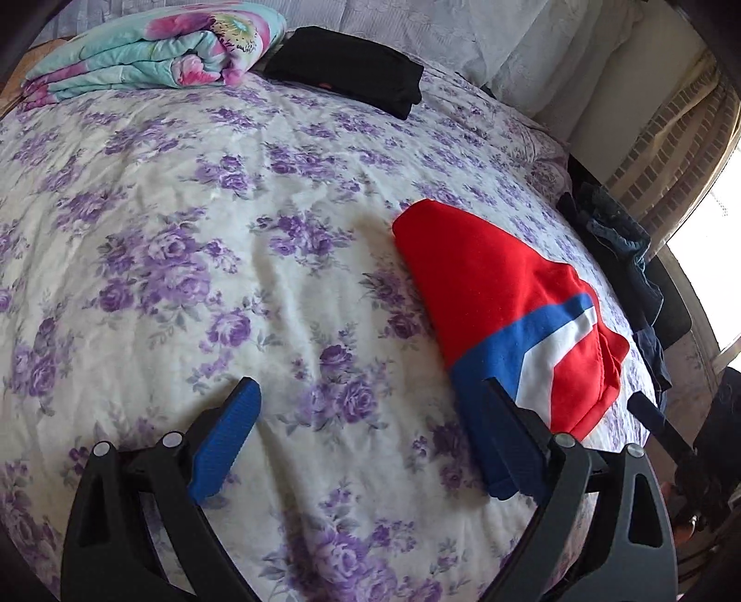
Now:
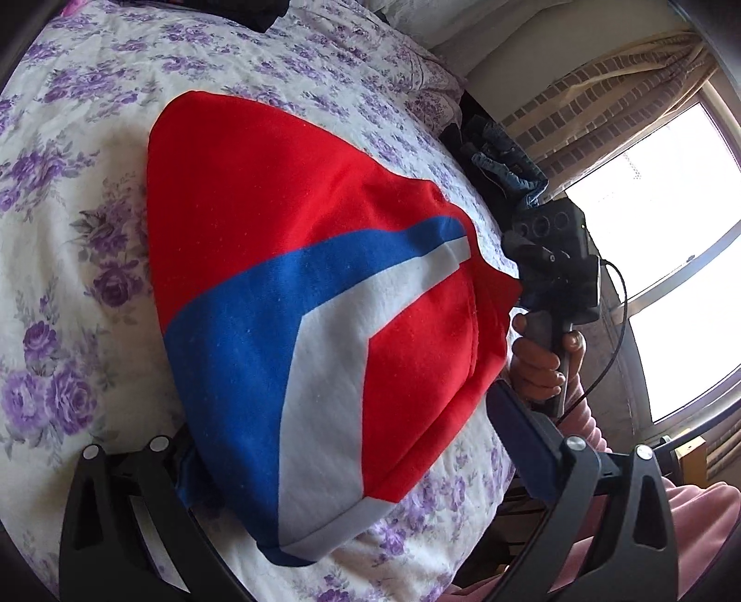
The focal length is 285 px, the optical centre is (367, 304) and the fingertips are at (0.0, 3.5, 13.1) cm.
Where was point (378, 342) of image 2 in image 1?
[557, 370]
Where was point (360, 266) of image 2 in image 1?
[547, 327]
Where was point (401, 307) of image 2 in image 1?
[566, 351]
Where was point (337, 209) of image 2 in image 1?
[530, 291]
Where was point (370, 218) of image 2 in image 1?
[545, 296]
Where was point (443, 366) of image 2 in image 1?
[586, 388]
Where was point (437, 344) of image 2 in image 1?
[583, 374]
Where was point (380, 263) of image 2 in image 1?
[555, 325]
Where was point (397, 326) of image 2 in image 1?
[565, 362]
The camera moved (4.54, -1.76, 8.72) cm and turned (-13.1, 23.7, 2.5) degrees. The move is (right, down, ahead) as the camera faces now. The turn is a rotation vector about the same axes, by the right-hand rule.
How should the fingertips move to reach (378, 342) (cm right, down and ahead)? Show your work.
Same point in image 1: (557, 370)
Lens distortion: too large to triangulate
Estimated depth ≈ 10.3 cm
Right of the camera = (x - centre x) · depth / focal length = (378 - 367) · 10.3 / 285 = 0.4 cm
Down from the camera = (y - centre y) · depth / focal length = (342 - 304) · 10.3 / 285 = 1.4 cm
Offset = (right, down, depth) - fingertips = (0.4, 1.4, 10.3) - (0.0, 3.5, 13.1) = (0.4, -2.1, -2.8) cm
If I closed now, would that point be between the fingertips? no
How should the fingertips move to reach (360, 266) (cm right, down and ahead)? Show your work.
Same point in image 1: (547, 327)
Lens distortion: too large to triangulate
Estimated depth ≈ 11.1 cm
Right of the camera = (x - centre x) · depth / focal length = (360 - 367) · 11.1 / 285 = -0.3 cm
Down from the camera = (y - centre y) · depth / focal length = (266 - 304) · 11.1 / 285 = -1.5 cm
Offset = (right, down, depth) - fingertips = (-0.3, -1.5, 11.1) - (0.0, 3.5, 13.1) = (-0.3, -5.0, -2.0) cm
If I closed now, would that point be between the fingertips? no
